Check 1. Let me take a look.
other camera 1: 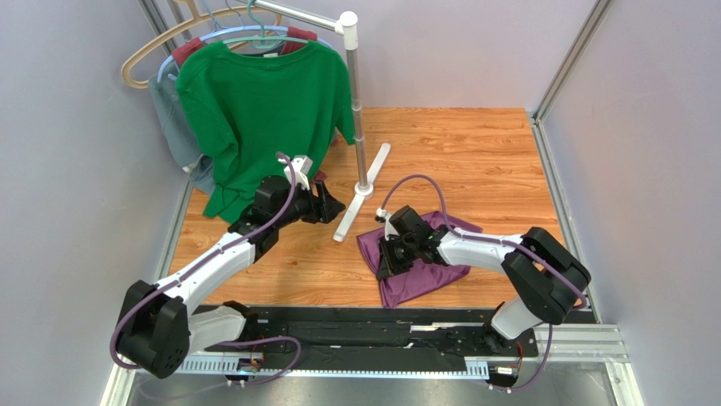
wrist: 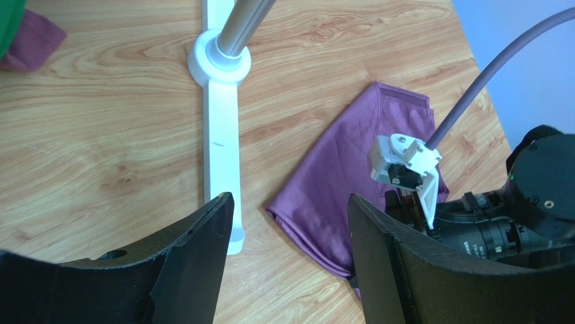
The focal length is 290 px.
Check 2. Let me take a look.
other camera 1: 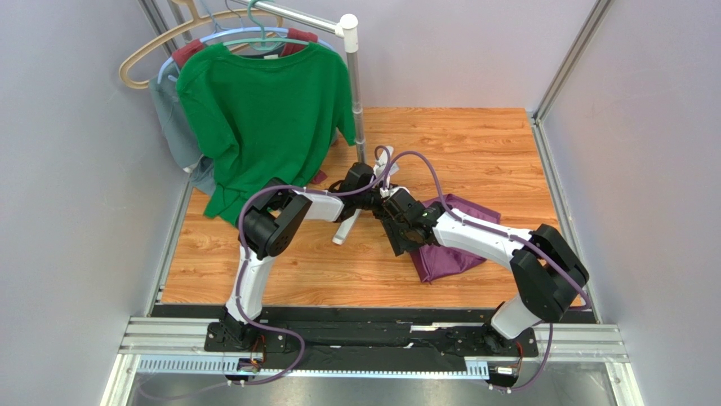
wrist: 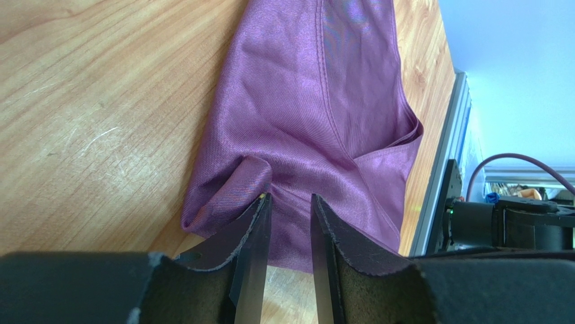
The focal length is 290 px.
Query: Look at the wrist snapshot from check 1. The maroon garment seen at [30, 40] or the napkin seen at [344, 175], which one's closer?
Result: the maroon garment
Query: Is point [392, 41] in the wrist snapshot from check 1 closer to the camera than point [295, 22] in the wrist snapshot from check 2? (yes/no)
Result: no
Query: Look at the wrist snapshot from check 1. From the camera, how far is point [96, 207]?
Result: 23.0 centimetres
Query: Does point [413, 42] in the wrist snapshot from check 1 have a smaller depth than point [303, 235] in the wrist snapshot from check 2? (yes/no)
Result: no
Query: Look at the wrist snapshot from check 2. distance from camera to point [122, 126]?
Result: 11.3 centimetres
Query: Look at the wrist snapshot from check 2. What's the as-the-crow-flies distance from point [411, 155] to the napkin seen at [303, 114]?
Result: 16.6 centimetres
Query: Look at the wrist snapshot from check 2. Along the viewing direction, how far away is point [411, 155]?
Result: 30.7 centimetres
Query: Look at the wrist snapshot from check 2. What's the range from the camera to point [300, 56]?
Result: 19.0 centimetres
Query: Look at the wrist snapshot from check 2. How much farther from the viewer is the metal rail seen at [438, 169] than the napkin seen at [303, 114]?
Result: 23.7 centimetres
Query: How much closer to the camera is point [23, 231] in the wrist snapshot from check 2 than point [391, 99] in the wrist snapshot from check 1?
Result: 35.0 centimetres
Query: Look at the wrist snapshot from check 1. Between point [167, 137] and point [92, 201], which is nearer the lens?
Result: point [92, 201]
